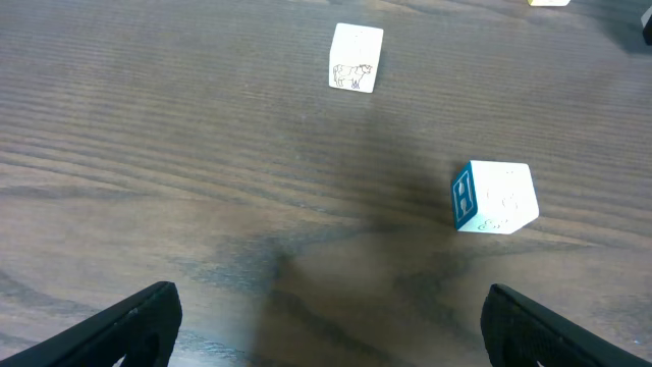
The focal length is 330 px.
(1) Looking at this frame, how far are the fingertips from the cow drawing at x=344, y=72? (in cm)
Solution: 15.9
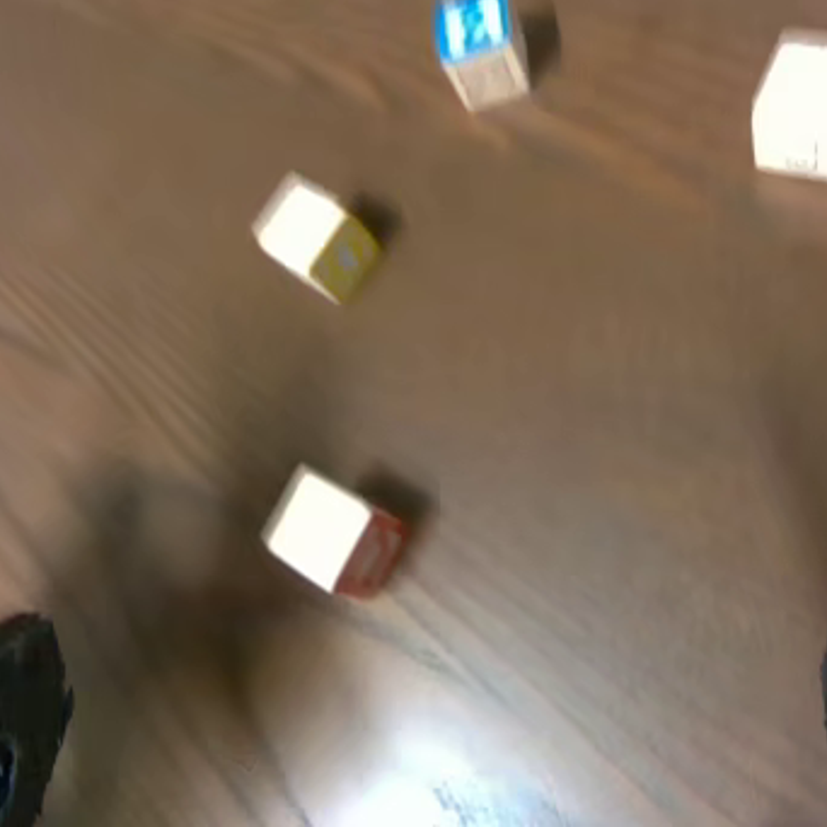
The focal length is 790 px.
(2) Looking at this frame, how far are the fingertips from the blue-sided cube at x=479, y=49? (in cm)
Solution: 26.9
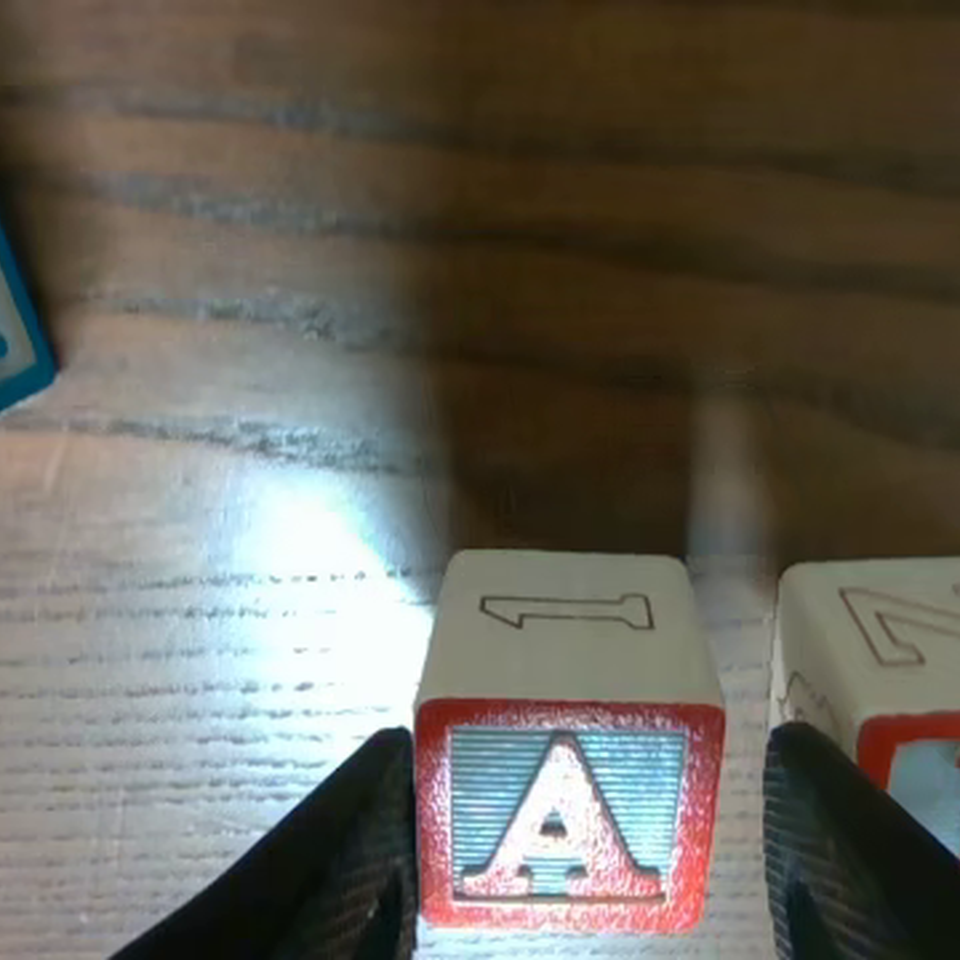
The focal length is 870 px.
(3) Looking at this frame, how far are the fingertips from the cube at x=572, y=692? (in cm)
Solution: 1.7
